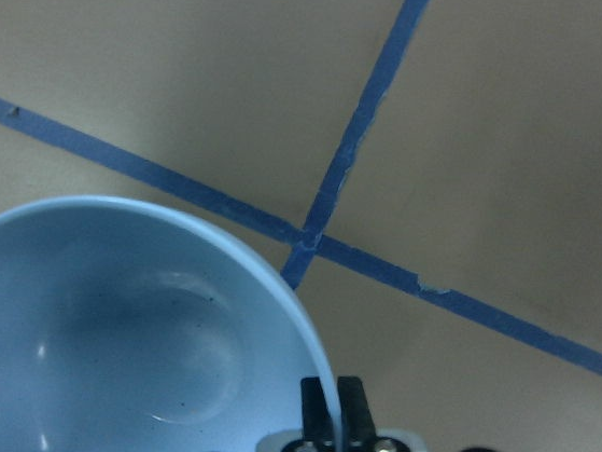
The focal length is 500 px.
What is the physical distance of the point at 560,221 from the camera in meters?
0.233

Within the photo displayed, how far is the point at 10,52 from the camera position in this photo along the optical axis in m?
0.208

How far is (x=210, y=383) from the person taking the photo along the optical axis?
192 mm

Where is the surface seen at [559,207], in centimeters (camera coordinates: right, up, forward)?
(11.9, 0.8, 23.2)

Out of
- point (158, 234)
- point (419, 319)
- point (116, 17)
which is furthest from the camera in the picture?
point (419, 319)

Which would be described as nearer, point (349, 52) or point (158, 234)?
point (158, 234)

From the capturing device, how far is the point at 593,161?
23.0cm

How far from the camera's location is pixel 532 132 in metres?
0.227

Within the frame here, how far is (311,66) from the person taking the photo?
8.53 inches

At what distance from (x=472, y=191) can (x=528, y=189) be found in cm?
2.6

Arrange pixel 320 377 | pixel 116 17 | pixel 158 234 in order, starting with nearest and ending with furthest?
pixel 320 377 → pixel 158 234 → pixel 116 17

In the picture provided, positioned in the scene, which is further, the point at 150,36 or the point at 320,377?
the point at 150,36

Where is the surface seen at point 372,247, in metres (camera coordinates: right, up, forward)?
(0.032, -0.010, 0.229)

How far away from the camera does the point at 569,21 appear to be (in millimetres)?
221

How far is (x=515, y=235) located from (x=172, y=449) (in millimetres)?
174

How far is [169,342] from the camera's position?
0.633ft

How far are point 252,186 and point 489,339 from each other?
0.133 meters

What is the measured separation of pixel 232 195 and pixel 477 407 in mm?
155

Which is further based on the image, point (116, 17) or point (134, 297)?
point (116, 17)

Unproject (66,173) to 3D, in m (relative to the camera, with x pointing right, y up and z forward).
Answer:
(-0.102, 0.023, 0.215)

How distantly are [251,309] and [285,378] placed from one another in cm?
2.8

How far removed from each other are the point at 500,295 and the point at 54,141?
8.35 inches

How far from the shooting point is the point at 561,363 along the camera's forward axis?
242 mm
